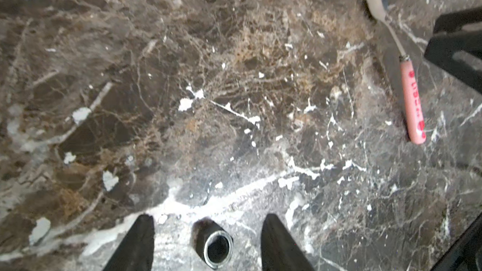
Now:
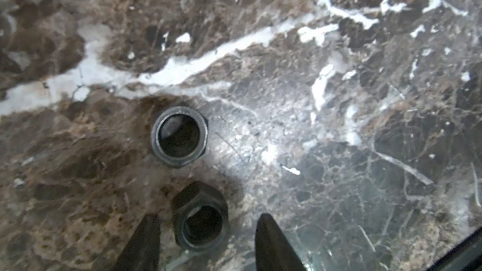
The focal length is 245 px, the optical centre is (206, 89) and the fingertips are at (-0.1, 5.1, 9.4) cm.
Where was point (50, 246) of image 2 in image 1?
out of view
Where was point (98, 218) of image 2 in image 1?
out of view
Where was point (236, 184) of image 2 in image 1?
out of view
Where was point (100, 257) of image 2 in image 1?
out of view
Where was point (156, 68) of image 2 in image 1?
[203, 203]
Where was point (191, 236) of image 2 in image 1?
out of view
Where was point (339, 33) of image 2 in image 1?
[299, 181]
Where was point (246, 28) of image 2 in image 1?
[251, 179]
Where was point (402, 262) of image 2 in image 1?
out of view
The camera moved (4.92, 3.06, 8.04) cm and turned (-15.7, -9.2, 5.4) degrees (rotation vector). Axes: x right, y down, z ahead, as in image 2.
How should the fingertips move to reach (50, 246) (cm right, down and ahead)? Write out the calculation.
In image 1: out of view, so can't triangulate
Depth by eye ≈ 9.0 cm
Right of the camera ≈ -5.8 cm
Down from the camera ≈ 5.4 cm
From the fingertips = (right, down, depth) - fingertips = (-5.8, 5.4, 9.0) - (-0.1, 5.1, 9.4) = (-5.7, 0.3, -0.4) cm
Is that point where the fingertips would close? no
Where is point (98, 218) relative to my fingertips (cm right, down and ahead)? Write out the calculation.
In image 1: out of view, so can't triangulate
Depth by eye ≈ 9.3 cm
Right of the camera ≈ -4.1 cm
Down from the camera ≈ 4.6 cm
From the fingertips = (right, down, depth) - fingertips = (-4.1, 4.6, 9.3) - (-0.1, 5.1, 9.4) = (-4.0, -0.5, -0.1) cm
Is that point where the fingertips would close? maybe
